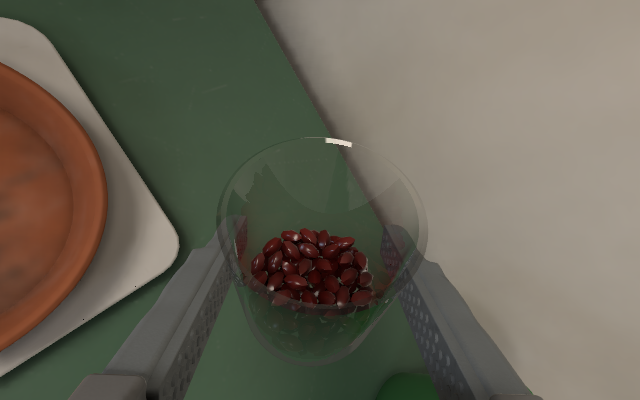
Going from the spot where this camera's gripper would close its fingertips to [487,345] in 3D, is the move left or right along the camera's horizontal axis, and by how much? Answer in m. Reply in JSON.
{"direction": "right", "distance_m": 0.048}

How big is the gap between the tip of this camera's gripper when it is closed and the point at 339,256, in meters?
0.02

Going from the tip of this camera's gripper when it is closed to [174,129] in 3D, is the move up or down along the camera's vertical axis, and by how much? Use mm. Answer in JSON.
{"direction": "up", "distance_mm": 70}

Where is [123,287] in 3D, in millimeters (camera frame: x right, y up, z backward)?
(-112, -50, -184)

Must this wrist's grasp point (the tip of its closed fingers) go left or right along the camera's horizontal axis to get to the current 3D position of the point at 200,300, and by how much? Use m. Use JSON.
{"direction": "left", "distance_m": 0.034}

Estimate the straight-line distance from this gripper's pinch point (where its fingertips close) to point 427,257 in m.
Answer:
0.21

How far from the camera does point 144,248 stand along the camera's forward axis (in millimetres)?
195

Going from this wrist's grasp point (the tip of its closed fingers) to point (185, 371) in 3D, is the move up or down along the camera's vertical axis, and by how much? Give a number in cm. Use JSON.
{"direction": "down", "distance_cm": 2.7}

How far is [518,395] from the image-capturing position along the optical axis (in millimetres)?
72

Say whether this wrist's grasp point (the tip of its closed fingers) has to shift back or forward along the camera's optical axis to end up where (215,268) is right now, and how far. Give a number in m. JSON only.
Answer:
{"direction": "back", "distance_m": 0.053}

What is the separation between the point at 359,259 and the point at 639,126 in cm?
17.4

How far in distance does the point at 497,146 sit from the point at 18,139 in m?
0.29

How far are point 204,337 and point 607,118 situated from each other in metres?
0.24

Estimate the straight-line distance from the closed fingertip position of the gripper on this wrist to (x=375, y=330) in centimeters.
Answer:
18.1

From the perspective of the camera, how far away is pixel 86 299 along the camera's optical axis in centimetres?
17.4

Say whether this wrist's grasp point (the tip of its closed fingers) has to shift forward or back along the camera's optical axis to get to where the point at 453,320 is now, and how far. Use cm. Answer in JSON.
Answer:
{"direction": "back", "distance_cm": 7.1}

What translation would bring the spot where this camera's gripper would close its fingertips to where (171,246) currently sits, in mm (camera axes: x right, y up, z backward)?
(-91, -11, -36)

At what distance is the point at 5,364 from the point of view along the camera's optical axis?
0.15m

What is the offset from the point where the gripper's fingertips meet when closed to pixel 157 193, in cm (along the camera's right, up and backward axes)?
(-11.0, 2.2, -5.5)

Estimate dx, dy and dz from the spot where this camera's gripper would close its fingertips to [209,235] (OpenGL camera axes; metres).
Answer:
(-0.078, -0.008, -0.068)
